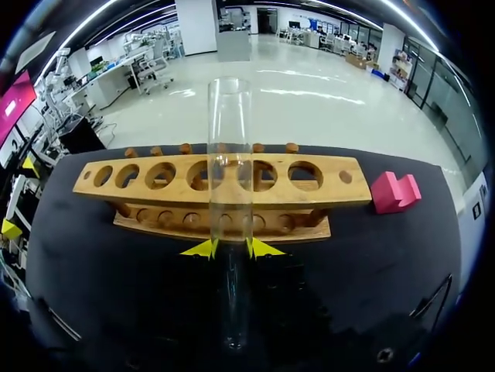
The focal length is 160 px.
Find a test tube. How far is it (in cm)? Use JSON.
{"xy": [229, 93], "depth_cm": 8.2}
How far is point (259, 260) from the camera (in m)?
0.075
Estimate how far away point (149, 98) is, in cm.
212.1
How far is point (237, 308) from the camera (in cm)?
7.0
